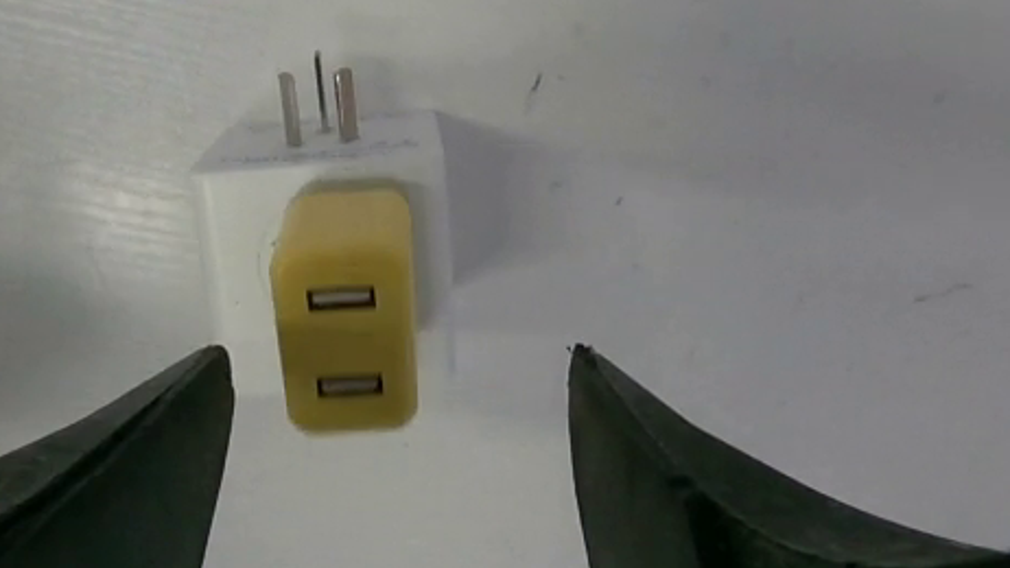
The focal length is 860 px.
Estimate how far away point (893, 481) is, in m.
0.292
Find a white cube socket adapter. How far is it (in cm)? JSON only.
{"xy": [261, 162], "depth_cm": 18.7}
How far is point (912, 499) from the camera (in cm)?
29.5
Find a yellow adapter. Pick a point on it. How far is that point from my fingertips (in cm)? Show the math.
Where the fingertips would meet: pixel (395, 369), depth ≈ 14.9 cm
Yellow adapter: pixel (344, 256), depth ≈ 14.8 cm
Forward = object depth − fingertip depth = 14.8 − 14.9 = -0.1 cm
Right of the fingertips ≈ -0.9 cm
Down from the fingertips ≈ -1.9 cm
Distance = √(forward² + right² + down²) = √((-0.1)² + (-0.9)² + (-1.9)²) = 2.1 cm
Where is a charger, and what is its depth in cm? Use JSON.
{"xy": [324, 217], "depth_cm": 16.1}
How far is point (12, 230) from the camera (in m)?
0.248
